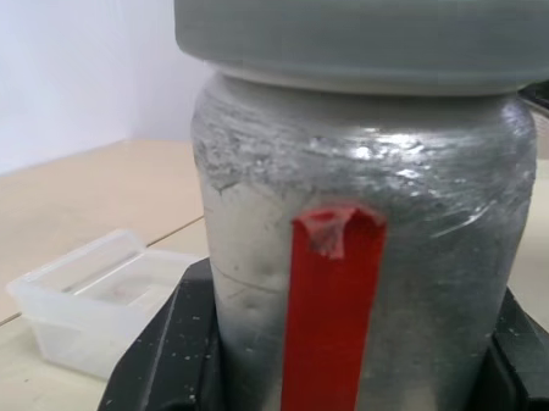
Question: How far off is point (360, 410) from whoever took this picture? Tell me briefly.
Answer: I'd estimate 0.062 meters.

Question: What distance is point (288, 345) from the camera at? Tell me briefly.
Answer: Somewhere near 0.059 meters.

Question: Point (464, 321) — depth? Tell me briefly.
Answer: Maybe 0.060 meters.

